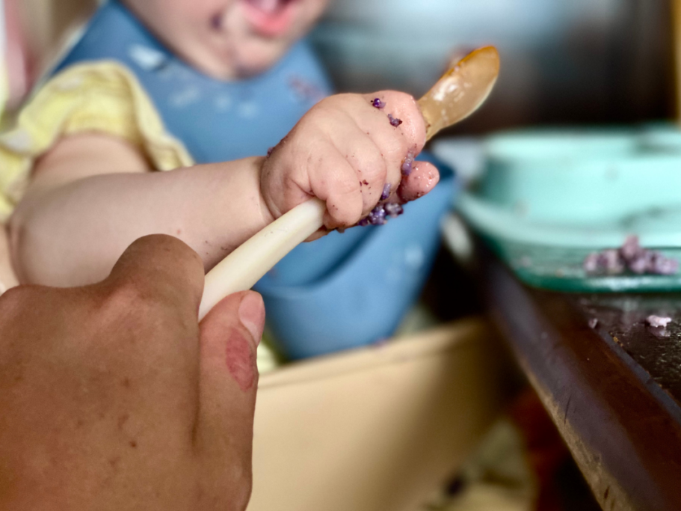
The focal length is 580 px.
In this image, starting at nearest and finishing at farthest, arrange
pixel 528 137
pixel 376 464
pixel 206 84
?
pixel 376 464 < pixel 206 84 < pixel 528 137

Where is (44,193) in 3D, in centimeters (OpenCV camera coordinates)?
(-17, -3, 32)

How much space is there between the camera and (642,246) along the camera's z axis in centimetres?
34

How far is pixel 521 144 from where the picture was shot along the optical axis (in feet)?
1.99

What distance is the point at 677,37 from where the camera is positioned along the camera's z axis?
794 mm

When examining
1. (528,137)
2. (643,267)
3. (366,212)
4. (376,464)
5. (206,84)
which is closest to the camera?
(366,212)

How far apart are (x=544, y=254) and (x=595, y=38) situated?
63 cm

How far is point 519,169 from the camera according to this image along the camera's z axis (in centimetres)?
49

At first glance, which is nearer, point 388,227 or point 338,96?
point 338,96

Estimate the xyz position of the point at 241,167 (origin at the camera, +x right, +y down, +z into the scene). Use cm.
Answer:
(-4, -4, 25)

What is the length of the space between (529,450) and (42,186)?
0.46 meters

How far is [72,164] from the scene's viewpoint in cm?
36

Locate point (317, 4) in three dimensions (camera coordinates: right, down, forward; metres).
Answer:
(-0.02, -0.21, 0.48)

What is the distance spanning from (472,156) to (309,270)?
35 cm

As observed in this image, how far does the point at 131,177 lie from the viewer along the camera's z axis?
283mm

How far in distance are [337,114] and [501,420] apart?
40 centimetres

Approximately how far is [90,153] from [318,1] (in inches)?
9.0

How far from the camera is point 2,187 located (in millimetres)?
375

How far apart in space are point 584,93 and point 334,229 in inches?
31.3

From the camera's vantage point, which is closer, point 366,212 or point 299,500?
point 366,212

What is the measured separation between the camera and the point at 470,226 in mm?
481

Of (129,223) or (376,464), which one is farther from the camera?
(376,464)

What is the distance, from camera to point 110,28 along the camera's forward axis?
47cm
